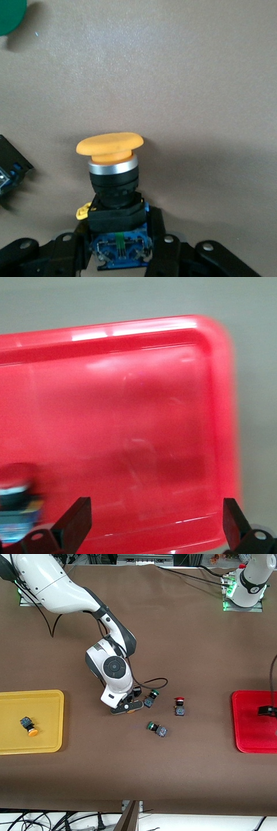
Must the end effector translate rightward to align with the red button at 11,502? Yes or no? no
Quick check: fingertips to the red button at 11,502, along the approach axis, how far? 6.2 centimeters forward.
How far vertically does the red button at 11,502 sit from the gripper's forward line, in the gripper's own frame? Should be 3.1 centimeters down.
